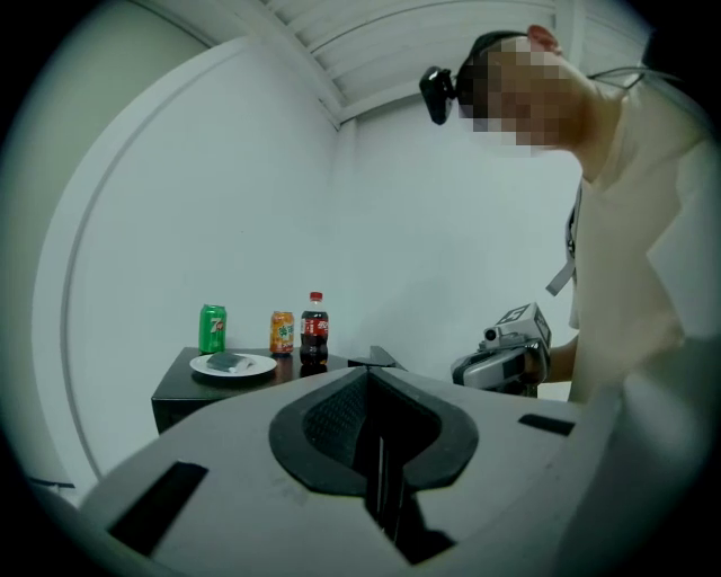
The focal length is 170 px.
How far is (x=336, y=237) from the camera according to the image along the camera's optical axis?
35.23 inches

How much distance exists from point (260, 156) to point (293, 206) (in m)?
0.27

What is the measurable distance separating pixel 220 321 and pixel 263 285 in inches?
10.82

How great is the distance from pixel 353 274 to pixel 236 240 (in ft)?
1.71

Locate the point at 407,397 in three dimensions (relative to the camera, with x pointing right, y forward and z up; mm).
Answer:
(21, 71, -52)

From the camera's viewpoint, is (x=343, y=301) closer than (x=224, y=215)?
No

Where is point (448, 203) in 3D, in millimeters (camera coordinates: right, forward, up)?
(404, 707, 397)

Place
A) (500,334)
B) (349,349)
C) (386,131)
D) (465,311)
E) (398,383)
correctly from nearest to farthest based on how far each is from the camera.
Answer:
(398,383) → (500,334) → (465,311) → (349,349) → (386,131)

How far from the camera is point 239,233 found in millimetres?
500

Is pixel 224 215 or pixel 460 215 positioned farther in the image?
pixel 460 215

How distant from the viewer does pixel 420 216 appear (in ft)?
2.46

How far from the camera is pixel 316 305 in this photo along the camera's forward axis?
1.191ft

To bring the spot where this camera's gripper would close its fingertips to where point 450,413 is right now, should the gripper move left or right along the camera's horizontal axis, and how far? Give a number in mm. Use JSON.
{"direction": "right", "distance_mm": 25}

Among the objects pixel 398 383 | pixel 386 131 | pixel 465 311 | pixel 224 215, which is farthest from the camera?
pixel 386 131

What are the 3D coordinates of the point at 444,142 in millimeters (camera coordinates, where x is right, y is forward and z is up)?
(483, 776, 866)

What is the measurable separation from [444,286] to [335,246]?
57.8cm

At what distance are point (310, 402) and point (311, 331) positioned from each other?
0.29 m

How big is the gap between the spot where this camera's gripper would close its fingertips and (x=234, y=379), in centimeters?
23.6

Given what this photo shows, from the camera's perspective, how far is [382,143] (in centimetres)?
94.4

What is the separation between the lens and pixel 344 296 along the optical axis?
2.696ft

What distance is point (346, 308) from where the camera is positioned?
0.81 metres

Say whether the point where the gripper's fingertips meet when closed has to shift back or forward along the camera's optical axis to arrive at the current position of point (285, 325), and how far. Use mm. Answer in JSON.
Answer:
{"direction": "forward", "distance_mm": 310}

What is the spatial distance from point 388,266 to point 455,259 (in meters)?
0.30

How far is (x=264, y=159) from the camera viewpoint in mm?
566

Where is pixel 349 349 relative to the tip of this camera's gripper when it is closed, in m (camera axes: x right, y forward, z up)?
(-0.072, 0.656, -0.240)

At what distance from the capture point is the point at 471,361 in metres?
0.21

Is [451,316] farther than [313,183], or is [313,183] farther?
[313,183]
